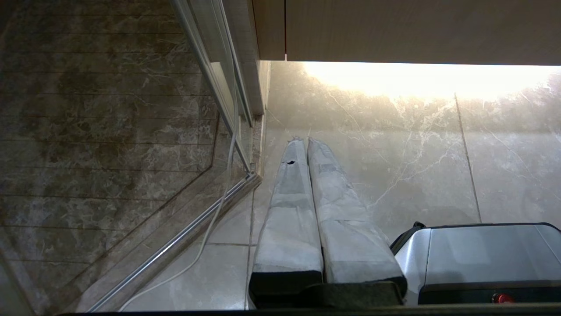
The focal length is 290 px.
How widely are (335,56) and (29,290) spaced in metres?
0.823

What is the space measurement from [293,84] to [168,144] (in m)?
0.376

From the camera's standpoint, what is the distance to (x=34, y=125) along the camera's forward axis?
0.756 metres

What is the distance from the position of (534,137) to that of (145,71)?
1.110 meters

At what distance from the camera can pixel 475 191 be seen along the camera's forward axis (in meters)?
0.714

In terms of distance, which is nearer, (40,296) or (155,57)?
(40,296)

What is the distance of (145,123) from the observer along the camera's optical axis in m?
0.761

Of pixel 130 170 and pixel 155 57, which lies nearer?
pixel 130 170

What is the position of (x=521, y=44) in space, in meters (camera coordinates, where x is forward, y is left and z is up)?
(0.533, -0.461, 0.218)

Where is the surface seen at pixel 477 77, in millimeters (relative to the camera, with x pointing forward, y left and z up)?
(814, -578, 241)

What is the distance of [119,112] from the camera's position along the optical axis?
77.3 centimetres

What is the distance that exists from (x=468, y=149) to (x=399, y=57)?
35.9cm

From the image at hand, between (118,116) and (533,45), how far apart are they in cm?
95.1

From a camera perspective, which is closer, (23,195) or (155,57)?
(23,195)

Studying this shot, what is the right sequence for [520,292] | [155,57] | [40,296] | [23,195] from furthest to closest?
[155,57], [23,195], [40,296], [520,292]

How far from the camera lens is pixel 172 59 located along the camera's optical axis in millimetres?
838

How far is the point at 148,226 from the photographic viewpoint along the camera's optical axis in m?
0.657

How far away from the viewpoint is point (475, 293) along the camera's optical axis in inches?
16.17

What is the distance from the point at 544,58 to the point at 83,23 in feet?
3.968

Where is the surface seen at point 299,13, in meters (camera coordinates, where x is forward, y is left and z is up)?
(0.498, -0.037, 0.257)

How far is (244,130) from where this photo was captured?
0.646 m

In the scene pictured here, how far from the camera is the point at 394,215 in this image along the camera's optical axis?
0.678 metres

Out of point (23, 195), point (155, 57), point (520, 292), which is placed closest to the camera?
point (520, 292)
